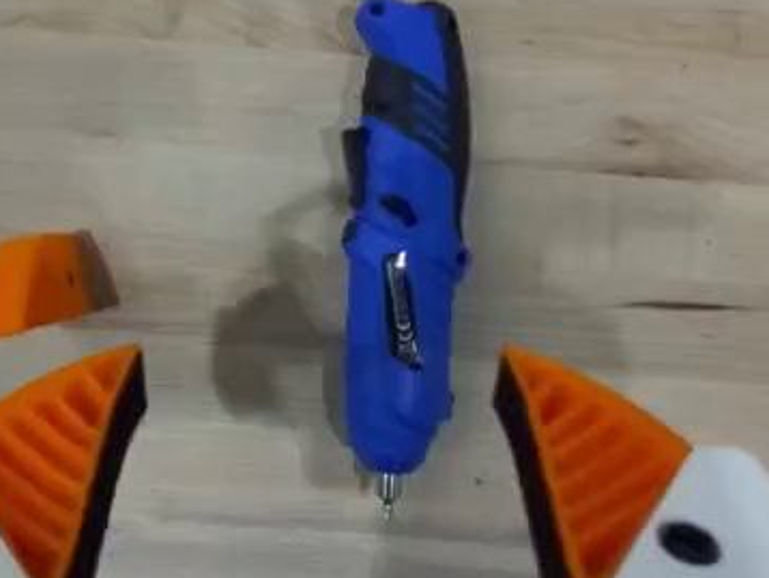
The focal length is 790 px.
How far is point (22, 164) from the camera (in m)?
0.370
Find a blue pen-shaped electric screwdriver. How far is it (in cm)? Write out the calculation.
Location: (409, 138)
Endpoints: (407, 3), (407, 473)
Apparent size = 473 − 3 = 470 px
Physical size ≈ 20.0 cm
Distance = focal length × physical size / apparent size = 790 × 20.0 / 470 = 33.6 cm
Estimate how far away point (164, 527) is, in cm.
38.5
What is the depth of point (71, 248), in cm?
36.0
